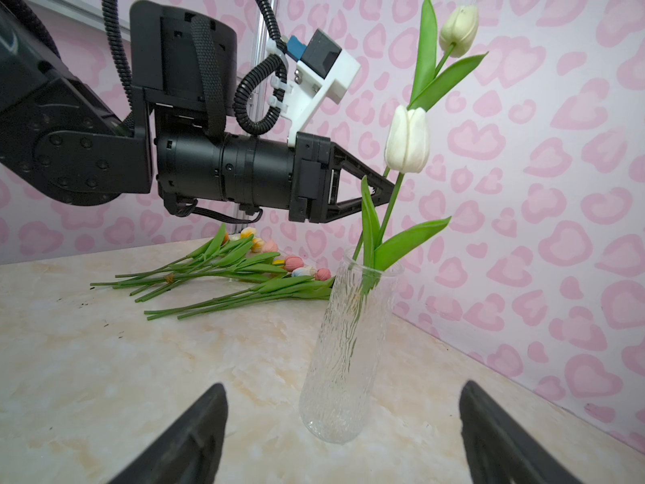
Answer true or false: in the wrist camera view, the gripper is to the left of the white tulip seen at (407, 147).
true

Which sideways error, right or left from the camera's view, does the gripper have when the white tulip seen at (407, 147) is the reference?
left

